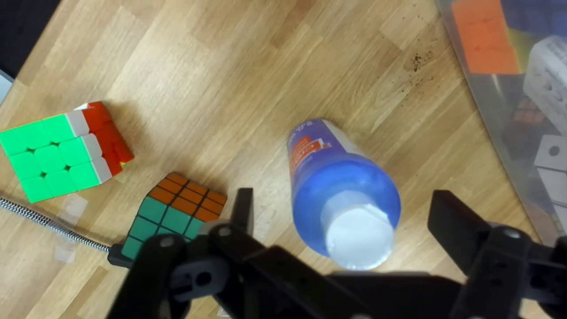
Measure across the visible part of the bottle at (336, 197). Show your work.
True span ≈ 4.8 cm
Endpoints: (299, 237), (372, 160)
Apparent span = sqrt((372 - 299)^2 + (237 - 160)^2) = 106 px
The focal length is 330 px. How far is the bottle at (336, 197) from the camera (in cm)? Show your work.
Distance = focal length * true span / apparent span = 330 * 4.8 / 106 = 14.9 cm
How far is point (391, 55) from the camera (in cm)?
25.9
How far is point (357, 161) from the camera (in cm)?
14.2
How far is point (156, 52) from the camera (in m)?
0.259
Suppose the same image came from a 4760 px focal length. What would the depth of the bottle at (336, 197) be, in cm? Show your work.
Distance = focal length * true span / apparent span = 4760 * 4.8 / 106 = 215.5 cm
